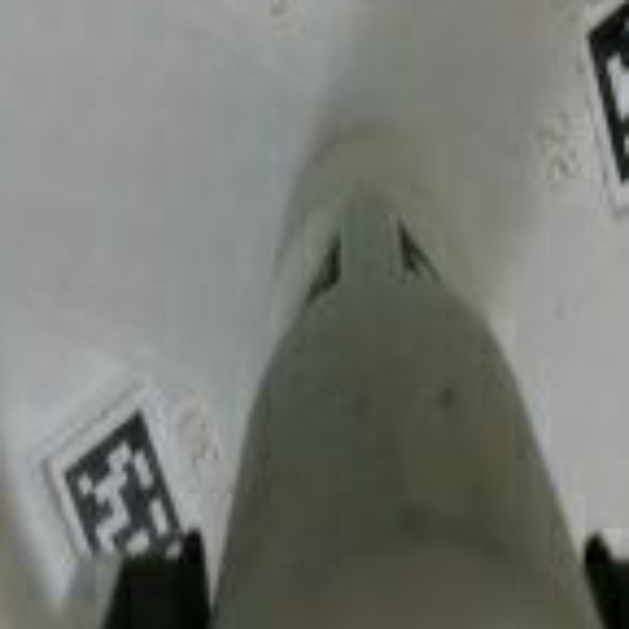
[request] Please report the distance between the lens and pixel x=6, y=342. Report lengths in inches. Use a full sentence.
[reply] The depth of pixel x=6, y=342 is 6.2 in.
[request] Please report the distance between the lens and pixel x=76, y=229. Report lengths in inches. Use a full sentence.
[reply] The depth of pixel x=76, y=229 is 5.9 in.
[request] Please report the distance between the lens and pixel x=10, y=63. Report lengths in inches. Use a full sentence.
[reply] The depth of pixel x=10, y=63 is 5.7 in.
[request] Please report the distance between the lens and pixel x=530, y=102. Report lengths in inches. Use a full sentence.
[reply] The depth of pixel x=530, y=102 is 5.5 in.
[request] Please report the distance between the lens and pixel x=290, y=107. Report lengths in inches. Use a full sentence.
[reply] The depth of pixel x=290, y=107 is 5.6 in.
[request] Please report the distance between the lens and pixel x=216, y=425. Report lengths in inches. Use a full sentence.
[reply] The depth of pixel x=216, y=425 is 6.2 in.
